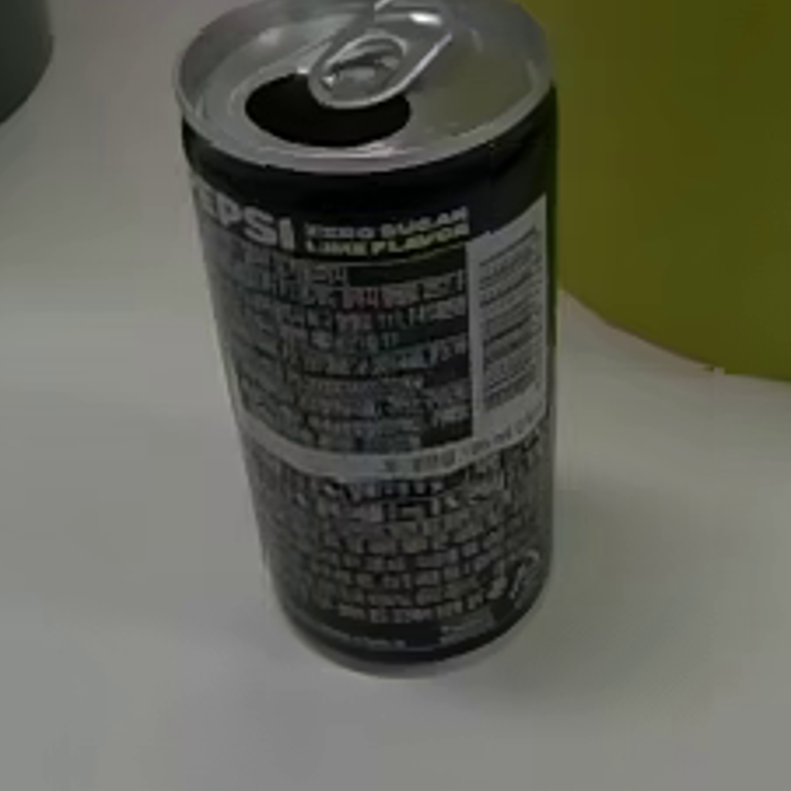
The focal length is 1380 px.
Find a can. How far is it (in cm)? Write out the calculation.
Location: (369, 316)
Edge pixels: (223, 346), (555, 295)
Apparent span = √((555 − 223)² + (346 − 295)²) = 336 px
Actual span ≈ 4.8 cm
Distance = focal length × actual span ÷ apparent span = 1380 × 4.8 ÷ 336 = 19.7 cm
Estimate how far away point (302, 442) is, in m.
0.20
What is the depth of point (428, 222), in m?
0.17
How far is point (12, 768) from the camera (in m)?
0.22
